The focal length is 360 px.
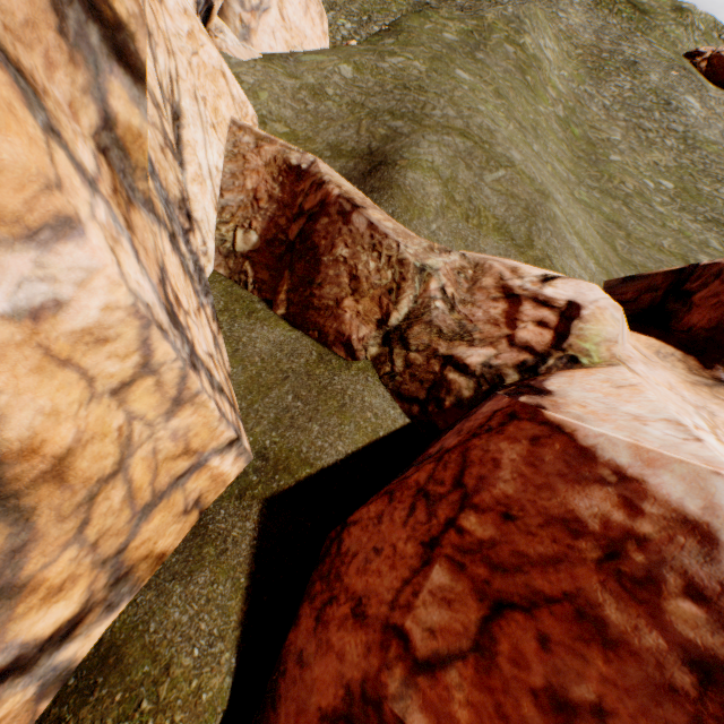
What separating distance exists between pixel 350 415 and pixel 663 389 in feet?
19.1

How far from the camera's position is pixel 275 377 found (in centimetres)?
805

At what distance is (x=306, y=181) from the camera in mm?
10594

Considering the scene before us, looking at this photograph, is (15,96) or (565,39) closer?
(15,96)

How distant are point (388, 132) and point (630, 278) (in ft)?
33.5

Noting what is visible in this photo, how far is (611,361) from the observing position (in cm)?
684

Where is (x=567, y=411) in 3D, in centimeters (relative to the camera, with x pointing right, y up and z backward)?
(285, -68, -503)

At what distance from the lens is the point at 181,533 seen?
19.0 feet

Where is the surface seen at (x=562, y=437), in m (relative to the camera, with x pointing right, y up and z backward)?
(2.30, -0.86, -4.14)

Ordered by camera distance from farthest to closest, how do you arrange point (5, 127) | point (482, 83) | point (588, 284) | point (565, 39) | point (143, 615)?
point (565, 39) > point (482, 83) > point (588, 284) > point (143, 615) > point (5, 127)

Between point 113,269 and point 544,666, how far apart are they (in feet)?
17.0

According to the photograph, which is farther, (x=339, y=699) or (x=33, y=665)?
(x=33, y=665)

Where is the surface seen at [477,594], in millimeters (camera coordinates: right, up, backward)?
(1152, -2309, -3596)

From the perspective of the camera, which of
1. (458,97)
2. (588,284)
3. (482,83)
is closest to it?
(588,284)

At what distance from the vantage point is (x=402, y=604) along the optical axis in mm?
3947

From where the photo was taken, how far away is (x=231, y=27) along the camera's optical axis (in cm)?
1728

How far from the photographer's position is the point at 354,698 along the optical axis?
11.8 ft

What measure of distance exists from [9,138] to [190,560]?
551cm

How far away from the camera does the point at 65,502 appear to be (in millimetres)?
3580

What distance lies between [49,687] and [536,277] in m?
10.6

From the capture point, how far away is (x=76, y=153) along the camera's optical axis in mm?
3410

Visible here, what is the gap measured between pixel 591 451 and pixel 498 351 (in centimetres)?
366

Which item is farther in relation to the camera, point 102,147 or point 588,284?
point 588,284
